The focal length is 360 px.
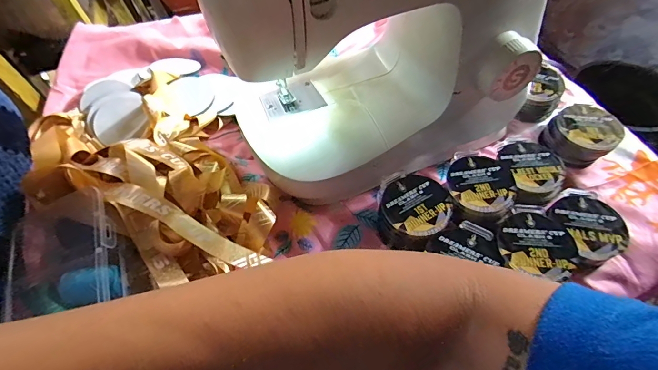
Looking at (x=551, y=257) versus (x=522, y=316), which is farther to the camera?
(x=551, y=257)

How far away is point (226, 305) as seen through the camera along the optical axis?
0.15 meters

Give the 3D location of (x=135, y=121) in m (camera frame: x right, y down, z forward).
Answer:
(-0.254, -0.083, 0.476)

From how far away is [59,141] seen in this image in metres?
0.41

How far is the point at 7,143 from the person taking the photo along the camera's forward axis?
36.4 centimetres

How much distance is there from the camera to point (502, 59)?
1.208 ft

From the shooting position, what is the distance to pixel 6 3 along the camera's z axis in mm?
1535

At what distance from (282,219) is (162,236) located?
0.13 meters

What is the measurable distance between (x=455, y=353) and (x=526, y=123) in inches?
17.17

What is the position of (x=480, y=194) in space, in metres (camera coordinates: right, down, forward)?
(0.167, 0.011, 0.400)

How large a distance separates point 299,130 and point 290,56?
0.318 feet

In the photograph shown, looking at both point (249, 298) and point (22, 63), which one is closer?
point (249, 298)

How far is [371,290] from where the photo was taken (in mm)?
171

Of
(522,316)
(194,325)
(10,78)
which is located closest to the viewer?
(194,325)

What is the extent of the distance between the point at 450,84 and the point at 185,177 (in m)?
0.30

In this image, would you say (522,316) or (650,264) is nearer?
(522,316)

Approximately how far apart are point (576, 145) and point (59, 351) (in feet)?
1.72

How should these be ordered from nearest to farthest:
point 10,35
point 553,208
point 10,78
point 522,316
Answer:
1. point 522,316
2. point 553,208
3. point 10,78
4. point 10,35

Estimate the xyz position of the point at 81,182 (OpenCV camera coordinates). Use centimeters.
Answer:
(-26.4, -0.2, 38.6)

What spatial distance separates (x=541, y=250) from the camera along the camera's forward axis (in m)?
0.36

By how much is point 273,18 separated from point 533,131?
40.6 centimetres

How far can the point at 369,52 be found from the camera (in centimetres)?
48.0

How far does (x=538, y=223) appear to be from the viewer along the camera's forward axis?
379 millimetres
